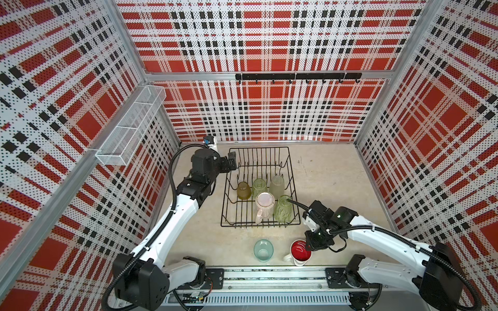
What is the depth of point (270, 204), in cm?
80.3
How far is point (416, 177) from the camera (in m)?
0.815
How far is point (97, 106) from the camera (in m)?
0.667
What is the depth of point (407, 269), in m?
0.509
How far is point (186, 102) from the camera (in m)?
1.046
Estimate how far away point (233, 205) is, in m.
0.958
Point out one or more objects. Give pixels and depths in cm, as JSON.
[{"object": "teal glass cup", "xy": [263, 249], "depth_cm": 81.6}, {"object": "aluminium base rail", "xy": [282, 288], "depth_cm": 73.6}]
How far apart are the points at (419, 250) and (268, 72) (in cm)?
85.3
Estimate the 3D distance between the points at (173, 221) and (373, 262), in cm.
62.2
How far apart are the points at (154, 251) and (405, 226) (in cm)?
102.3
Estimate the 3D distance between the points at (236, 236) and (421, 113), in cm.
94.6
